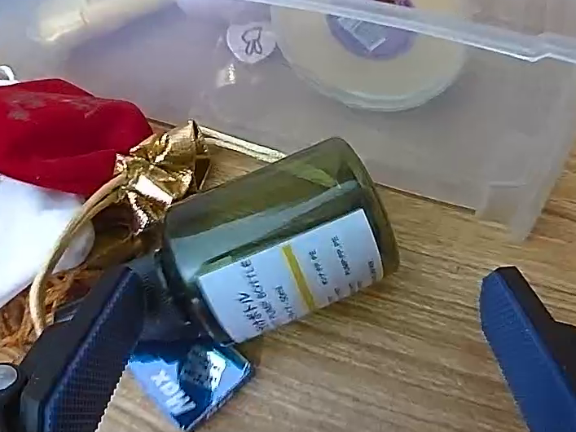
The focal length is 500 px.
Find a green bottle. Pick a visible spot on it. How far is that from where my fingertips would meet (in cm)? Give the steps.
Where the fingertips would meet: at (314, 284), depth ≈ 12.9 cm
Green bottle: at (274, 244), depth ≈ 11.4 cm
Forward = object depth - fingertip depth = 11.4 - 12.9 = -1.5 cm
Right of the fingertips ≈ -0.9 cm
Down from the fingertips ≈ -1.4 cm
Straight-line distance = √(forward² + right² + down²) = √((-1.5)² + (-0.9)² + (-1.4)²) = 2.2 cm
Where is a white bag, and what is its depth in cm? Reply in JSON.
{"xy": [12, 222], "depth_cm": 13.4}
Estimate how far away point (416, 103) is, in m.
0.123
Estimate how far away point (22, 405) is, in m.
0.063
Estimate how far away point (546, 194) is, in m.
0.126
